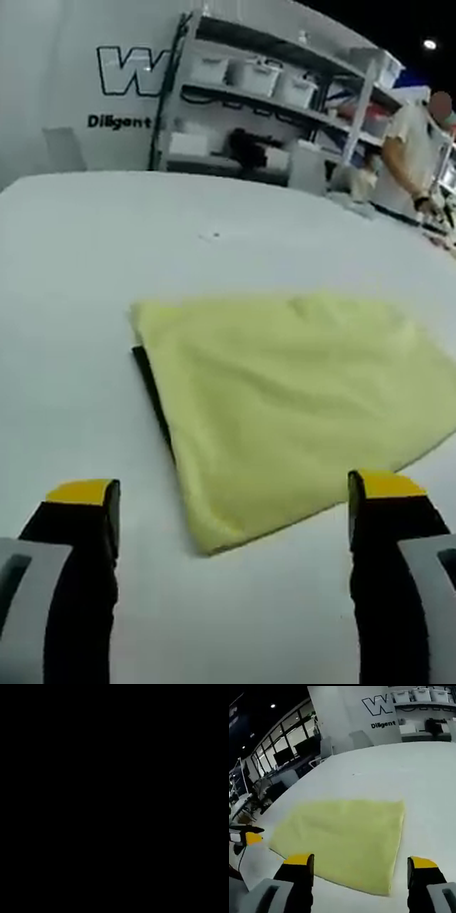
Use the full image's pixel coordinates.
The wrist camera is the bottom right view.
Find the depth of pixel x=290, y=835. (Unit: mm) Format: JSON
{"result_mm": 317}

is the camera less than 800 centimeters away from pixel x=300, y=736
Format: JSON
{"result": true}

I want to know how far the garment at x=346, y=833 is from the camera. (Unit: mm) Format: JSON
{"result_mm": 251}

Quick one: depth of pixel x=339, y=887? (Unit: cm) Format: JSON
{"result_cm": 16}

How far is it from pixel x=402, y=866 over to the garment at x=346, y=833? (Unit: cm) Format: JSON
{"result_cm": 14}

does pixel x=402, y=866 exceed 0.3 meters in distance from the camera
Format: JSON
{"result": false}

